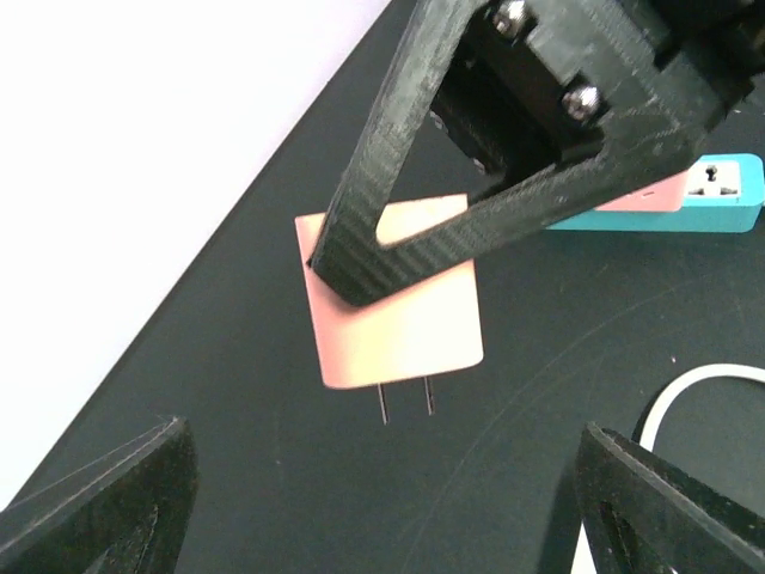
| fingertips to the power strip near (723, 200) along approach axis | 256 mm |
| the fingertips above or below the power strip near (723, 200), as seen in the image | below |
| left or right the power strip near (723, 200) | right |
